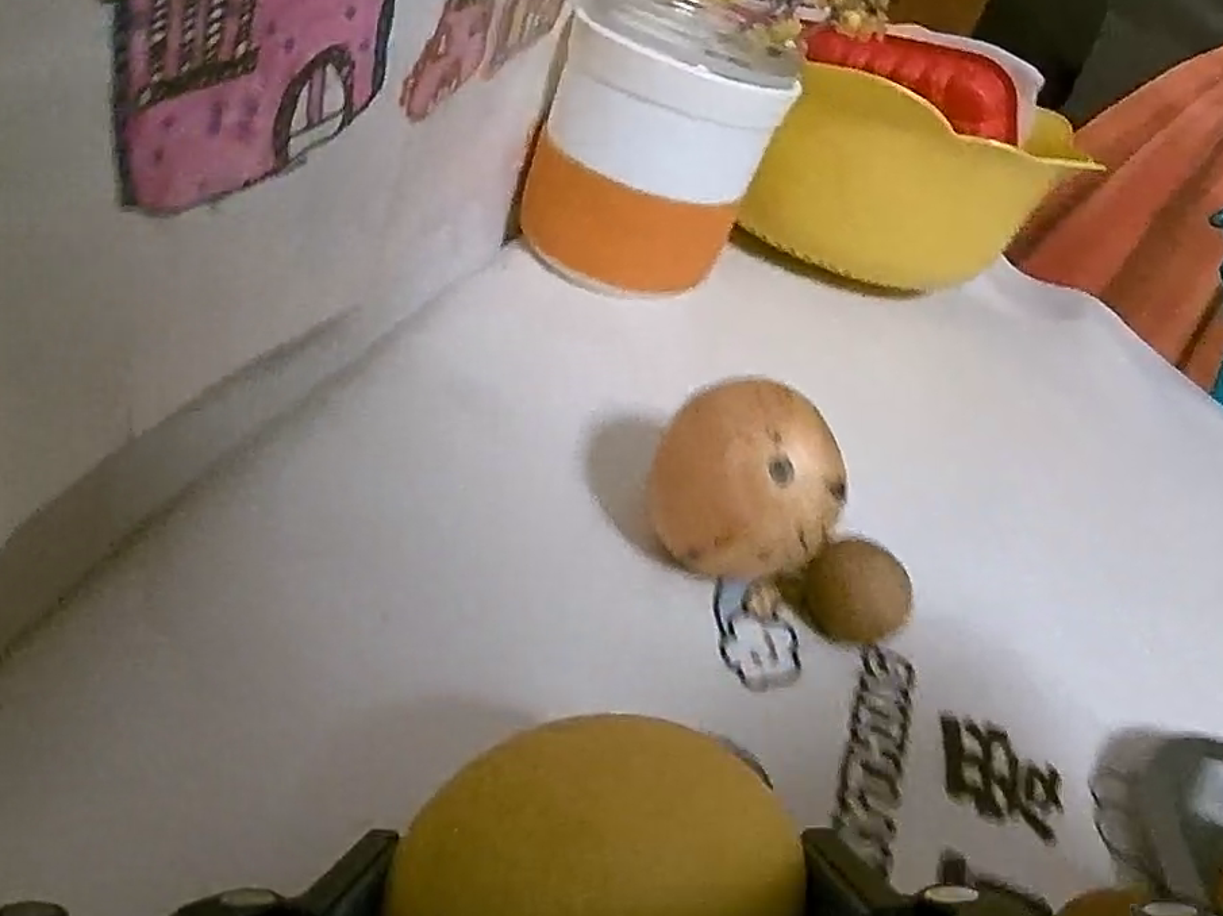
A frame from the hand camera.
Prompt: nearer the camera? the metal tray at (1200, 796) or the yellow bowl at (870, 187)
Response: metal tray

